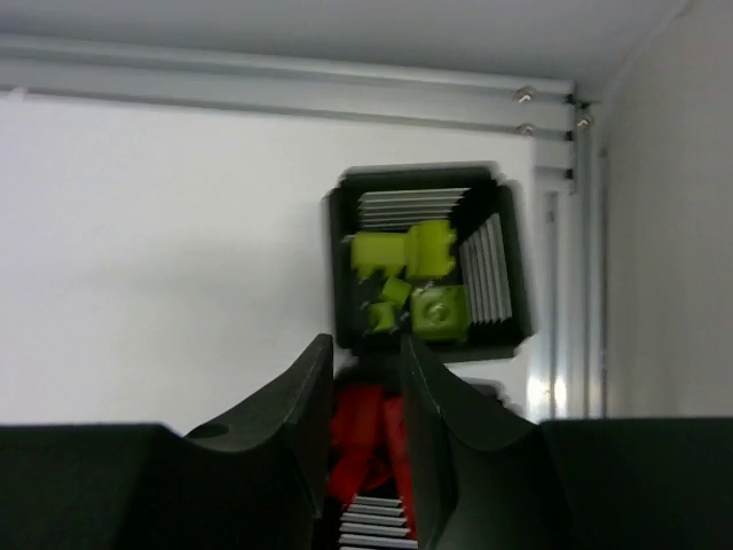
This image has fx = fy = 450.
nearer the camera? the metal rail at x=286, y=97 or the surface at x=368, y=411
Pretty sure it's the surface at x=368, y=411.
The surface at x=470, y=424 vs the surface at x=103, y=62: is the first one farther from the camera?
No.
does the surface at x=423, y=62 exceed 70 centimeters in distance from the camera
No.
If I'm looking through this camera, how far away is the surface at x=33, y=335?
28.1 centimeters.
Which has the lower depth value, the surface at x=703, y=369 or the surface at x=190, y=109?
The surface at x=703, y=369, by the look of it.
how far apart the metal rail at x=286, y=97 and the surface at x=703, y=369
Around 30.8 centimeters, point to point.
